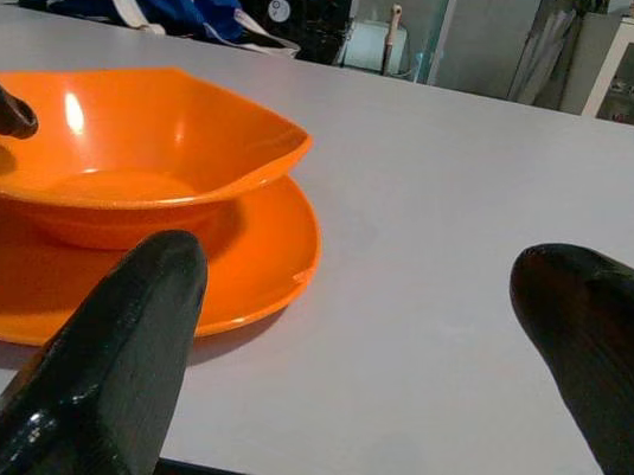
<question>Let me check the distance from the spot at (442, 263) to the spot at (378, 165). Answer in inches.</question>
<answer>5.8 inches</answer>
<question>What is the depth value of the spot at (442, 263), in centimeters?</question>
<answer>28.0 centimeters</answer>
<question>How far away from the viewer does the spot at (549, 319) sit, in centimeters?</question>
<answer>8.9 centimeters</answer>
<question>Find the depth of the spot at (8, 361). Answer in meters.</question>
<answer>0.171 meters</answer>
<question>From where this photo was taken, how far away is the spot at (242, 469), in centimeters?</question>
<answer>15.6 centimeters</answer>
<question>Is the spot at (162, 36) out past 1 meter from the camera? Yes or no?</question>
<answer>no</answer>
